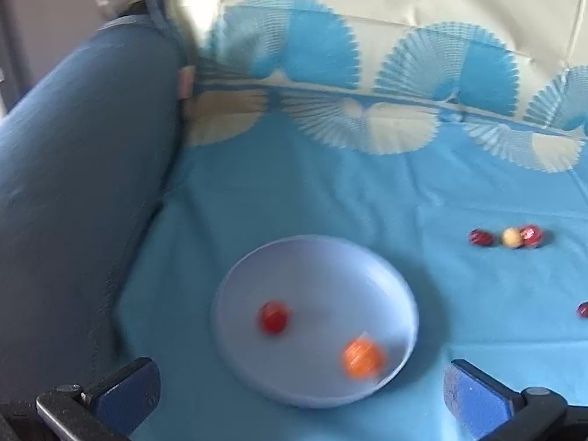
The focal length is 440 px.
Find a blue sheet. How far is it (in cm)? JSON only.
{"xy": [435, 336], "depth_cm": 43.7}
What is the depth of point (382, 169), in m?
0.622
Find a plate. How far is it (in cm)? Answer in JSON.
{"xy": [259, 265], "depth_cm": 46.2}
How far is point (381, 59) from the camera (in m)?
0.660
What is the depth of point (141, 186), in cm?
49.5
